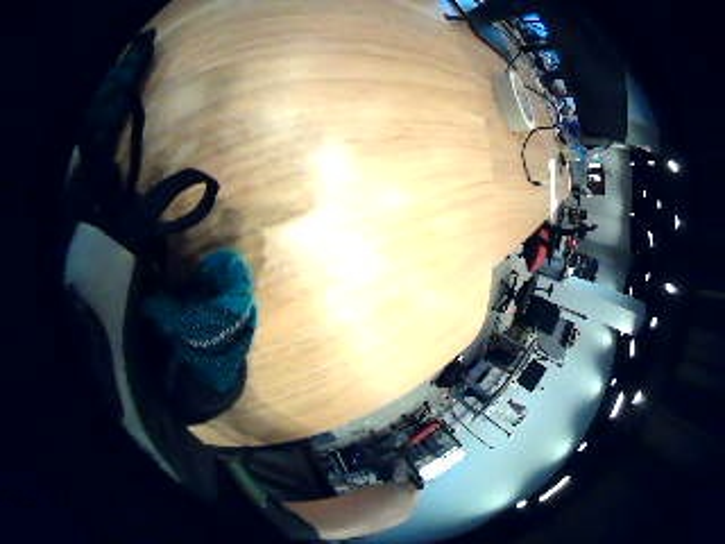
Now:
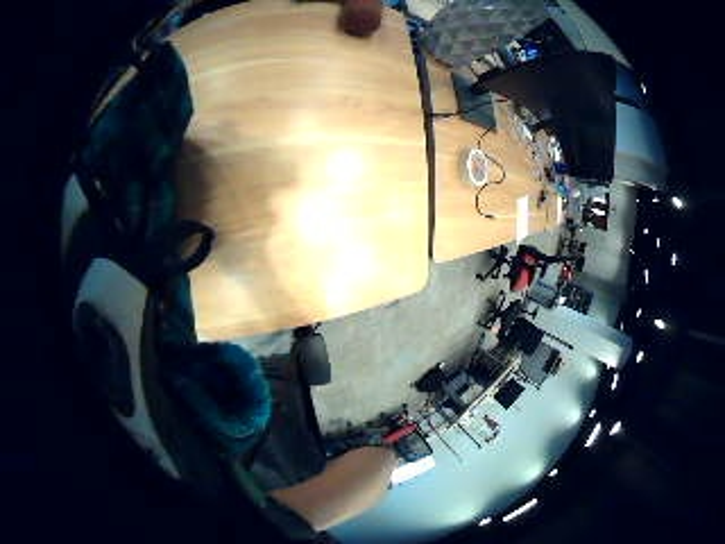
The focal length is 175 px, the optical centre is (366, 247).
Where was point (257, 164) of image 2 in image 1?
out of view
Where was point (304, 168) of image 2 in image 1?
out of view
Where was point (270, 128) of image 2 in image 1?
out of view
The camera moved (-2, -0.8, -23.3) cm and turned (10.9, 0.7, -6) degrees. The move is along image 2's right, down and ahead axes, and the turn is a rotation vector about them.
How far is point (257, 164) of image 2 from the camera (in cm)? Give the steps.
In image 1: out of view, so can't triangulate
Depth by eye ~ 22.5 cm
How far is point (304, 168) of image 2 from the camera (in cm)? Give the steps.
In image 1: out of view, so can't triangulate
Depth by eye ~ 25.8 cm
